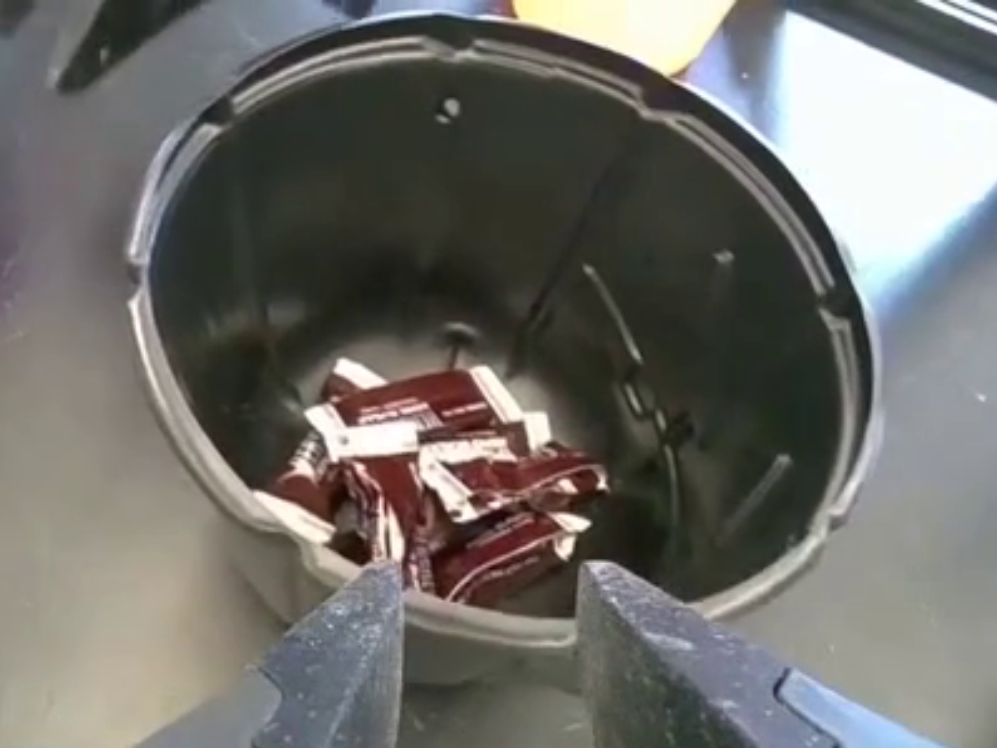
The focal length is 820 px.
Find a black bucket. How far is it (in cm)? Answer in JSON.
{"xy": [458, 197], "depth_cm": 25.4}
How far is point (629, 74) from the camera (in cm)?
21.8
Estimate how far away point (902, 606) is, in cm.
32.1
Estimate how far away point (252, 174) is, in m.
0.215
